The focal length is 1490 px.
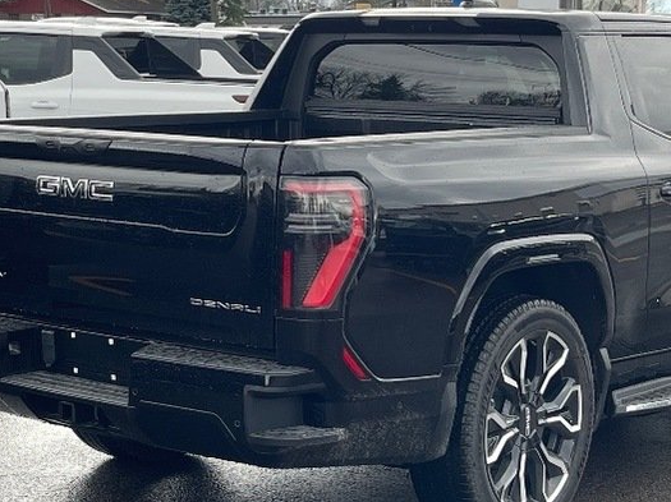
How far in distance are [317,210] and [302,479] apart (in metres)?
1.84

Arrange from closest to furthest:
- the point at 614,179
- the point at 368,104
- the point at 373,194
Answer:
the point at 373,194, the point at 614,179, the point at 368,104

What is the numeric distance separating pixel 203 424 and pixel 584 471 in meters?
2.08

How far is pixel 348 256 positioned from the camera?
170 inches

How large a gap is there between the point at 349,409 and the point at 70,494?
158 centimetres

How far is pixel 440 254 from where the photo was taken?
179 inches

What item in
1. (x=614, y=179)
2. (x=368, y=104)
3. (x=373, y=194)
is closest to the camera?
(x=373, y=194)

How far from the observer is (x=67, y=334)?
15.8 ft

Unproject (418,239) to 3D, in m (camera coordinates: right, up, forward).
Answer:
(0.25, 0.03, 4.49)

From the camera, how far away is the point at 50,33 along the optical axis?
42.9 ft

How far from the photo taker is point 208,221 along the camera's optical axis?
443cm

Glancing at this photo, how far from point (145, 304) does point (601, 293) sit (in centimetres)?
164

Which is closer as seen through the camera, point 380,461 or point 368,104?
point 380,461

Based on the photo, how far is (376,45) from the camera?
20.2ft

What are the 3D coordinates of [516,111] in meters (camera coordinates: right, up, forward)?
(0.70, 0.54, 5.73)

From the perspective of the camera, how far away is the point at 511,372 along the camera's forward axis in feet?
16.2

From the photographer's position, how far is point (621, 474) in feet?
19.3

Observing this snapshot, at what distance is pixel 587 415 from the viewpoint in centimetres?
521

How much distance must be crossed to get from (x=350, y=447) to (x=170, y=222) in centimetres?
87

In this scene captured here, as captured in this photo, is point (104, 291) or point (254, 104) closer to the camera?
point (104, 291)

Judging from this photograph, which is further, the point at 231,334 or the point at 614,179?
the point at 614,179

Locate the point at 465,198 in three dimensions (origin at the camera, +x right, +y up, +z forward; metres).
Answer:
(0.41, 0.16, 4.67)

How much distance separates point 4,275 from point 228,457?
3.66 ft
